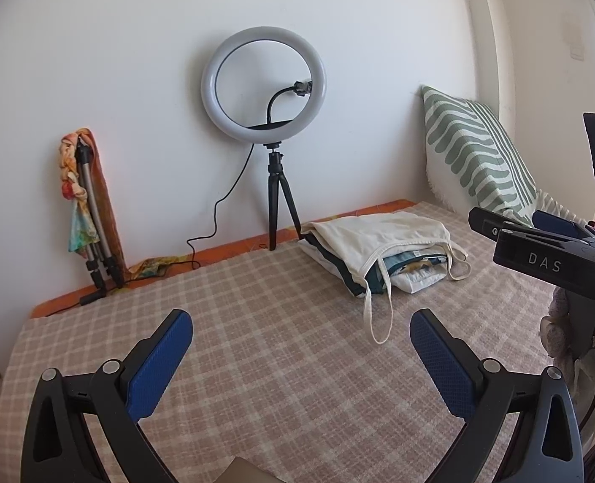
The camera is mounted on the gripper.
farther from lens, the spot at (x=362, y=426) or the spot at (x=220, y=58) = spot at (x=220, y=58)
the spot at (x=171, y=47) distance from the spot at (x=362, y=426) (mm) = 676
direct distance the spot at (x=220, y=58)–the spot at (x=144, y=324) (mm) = 499
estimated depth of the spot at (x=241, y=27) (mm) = 408
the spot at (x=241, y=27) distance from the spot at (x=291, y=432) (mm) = 688
